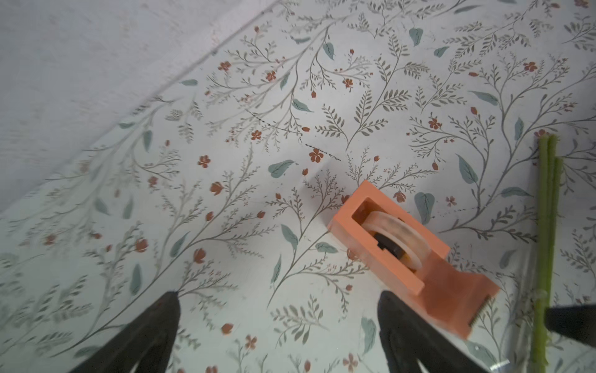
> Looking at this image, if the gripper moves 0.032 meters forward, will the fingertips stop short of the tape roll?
Yes
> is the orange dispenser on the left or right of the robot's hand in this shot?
Right
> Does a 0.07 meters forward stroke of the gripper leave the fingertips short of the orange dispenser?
No
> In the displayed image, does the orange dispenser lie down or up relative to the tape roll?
Down
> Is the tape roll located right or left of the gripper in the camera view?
Right
